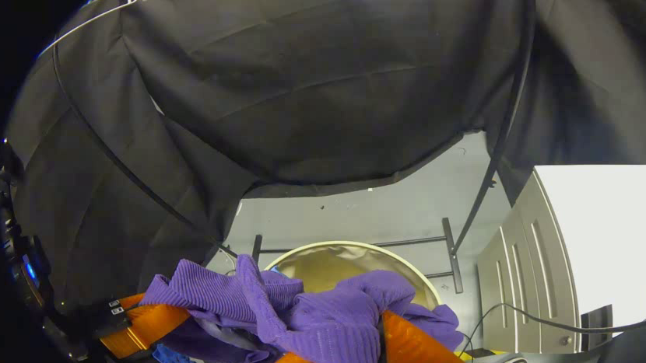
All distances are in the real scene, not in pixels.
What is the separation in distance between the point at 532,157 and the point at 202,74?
1.465 m

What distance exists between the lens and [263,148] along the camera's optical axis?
108.2cm

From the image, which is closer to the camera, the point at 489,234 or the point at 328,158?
the point at 489,234

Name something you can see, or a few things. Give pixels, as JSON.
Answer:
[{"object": "hamper", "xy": [404, 271]}]

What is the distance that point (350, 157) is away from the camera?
106.1cm

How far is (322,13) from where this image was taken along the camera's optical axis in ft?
2.272

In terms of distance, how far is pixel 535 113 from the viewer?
765mm

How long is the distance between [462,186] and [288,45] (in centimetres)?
96.0

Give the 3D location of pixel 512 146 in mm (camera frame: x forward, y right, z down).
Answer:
(903, 866, -207)

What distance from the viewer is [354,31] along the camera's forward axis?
733 millimetres

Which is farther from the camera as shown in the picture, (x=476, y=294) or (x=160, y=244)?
(x=160, y=244)

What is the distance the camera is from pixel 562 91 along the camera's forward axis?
0.532 metres

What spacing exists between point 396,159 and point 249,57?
782 mm

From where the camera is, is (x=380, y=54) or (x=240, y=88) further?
(x=240, y=88)

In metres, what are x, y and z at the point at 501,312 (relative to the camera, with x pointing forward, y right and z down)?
(0.417, 0.431, 0.373)

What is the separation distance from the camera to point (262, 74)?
85.9 cm

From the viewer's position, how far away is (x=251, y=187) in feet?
4.206

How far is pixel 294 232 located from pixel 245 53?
849 millimetres
